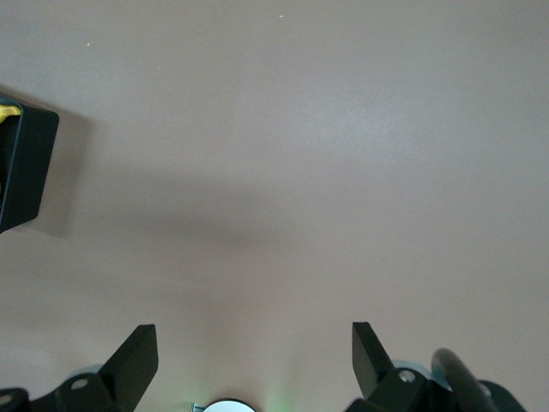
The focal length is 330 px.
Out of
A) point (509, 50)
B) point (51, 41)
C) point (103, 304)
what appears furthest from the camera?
point (103, 304)

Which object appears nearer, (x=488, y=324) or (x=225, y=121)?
(x=225, y=121)

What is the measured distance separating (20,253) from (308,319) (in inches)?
24.67

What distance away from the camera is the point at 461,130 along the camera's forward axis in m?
0.601

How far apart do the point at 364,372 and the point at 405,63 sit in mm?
593

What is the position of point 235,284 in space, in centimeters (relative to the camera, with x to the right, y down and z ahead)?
(-8.5, 15.9, 68.3)

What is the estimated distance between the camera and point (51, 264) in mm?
701

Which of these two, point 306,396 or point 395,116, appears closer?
point 395,116

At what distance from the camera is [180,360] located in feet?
2.375

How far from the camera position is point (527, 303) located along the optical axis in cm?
65.3

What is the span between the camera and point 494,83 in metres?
0.584

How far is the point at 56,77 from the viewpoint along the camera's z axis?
0.628 metres

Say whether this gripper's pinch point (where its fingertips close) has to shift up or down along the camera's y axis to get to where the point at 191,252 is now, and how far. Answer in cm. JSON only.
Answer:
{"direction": "down", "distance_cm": 3.3}

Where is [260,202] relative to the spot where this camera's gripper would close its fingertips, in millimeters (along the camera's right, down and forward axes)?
(-21, -70, 485)

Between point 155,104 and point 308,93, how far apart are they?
0.288 m

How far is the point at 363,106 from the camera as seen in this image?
1.983 ft

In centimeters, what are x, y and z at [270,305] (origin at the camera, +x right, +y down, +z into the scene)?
(-1.3, 20.4, 68.8)

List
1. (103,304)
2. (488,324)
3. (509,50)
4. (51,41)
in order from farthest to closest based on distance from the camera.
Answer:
(103,304), (488,324), (51,41), (509,50)

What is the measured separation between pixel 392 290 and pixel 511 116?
0.389m

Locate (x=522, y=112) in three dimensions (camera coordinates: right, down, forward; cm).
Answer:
(44.2, -17.1, 59.0)

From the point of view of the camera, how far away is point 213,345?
71.3cm

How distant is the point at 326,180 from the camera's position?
2.079ft

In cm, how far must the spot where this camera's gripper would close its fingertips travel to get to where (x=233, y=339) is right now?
59.2

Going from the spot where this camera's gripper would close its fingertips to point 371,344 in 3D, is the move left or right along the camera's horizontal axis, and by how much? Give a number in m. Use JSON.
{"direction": "right", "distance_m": 0.047}

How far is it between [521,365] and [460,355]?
12.4 cm

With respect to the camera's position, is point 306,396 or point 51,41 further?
point 306,396

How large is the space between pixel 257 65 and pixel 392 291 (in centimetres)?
50.8
